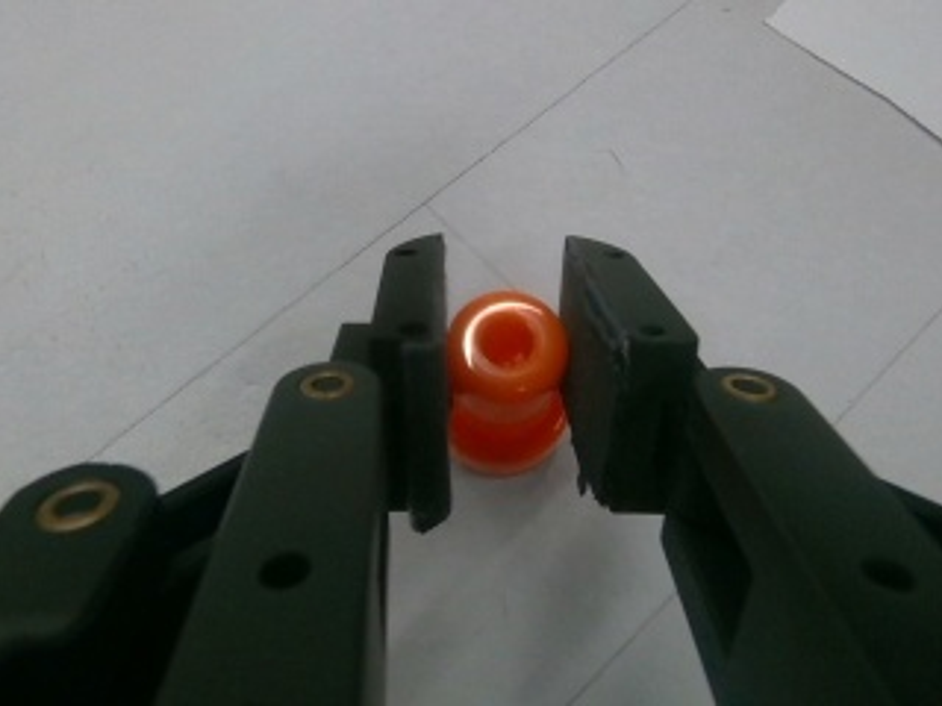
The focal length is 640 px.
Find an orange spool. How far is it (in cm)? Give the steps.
Position in the image: (507, 336)
Edge pixels: (507, 292), (507, 475)
Size in the image = 475 - 292 = 183 px
Actual size ≈ 3.2 cm
Depth = focal length * actual size / size in the image = 640 * 3.2 / 183 = 11.2 cm
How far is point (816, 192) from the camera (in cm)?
14.0
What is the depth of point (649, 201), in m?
0.14
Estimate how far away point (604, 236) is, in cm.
13.8
